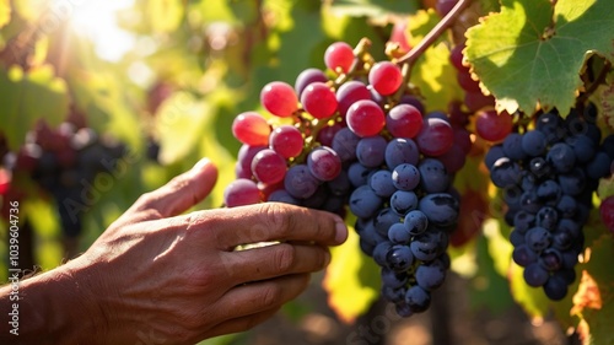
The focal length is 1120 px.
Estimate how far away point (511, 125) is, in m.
0.641
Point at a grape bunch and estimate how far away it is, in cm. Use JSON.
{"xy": [360, 165], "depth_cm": 62.8}
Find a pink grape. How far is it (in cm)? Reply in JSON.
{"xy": [251, 129], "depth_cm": 65.2}
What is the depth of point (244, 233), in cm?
61.4
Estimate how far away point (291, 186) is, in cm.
62.9
